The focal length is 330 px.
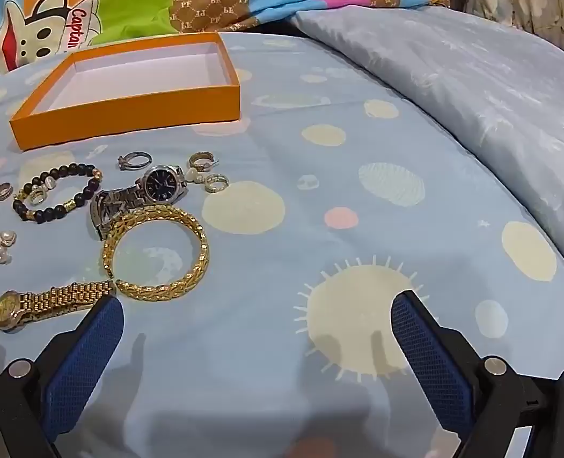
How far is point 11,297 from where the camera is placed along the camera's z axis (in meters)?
0.129

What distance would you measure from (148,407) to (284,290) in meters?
0.083

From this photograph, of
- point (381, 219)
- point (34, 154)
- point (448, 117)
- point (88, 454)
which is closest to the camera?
point (88, 454)

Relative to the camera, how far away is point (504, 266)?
0.175 m

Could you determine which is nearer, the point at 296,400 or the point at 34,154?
the point at 296,400

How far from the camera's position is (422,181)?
226 millimetres

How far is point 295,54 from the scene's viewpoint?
0.415 meters

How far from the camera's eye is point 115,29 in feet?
1.427

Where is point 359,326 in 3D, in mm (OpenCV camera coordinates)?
(36, 45, 148)

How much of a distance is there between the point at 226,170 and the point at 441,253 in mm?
148

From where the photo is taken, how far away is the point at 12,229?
168 millimetres

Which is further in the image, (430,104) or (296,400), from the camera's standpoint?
(430,104)

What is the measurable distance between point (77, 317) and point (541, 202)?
0.312 meters

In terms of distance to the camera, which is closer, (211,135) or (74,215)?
(74,215)

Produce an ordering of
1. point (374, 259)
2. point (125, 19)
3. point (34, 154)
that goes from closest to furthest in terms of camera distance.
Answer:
point (374, 259) → point (34, 154) → point (125, 19)

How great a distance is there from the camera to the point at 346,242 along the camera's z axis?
18.2 cm

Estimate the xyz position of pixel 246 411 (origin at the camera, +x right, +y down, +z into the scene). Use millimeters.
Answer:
(-13, 73, 119)

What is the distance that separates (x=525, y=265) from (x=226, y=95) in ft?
0.839

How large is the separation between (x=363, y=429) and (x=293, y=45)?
490mm

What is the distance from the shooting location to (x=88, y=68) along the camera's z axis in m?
0.356

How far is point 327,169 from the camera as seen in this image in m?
0.227

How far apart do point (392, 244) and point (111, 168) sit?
19.5cm

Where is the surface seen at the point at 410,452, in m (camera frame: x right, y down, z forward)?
(0.055, 0.093, 0.107)
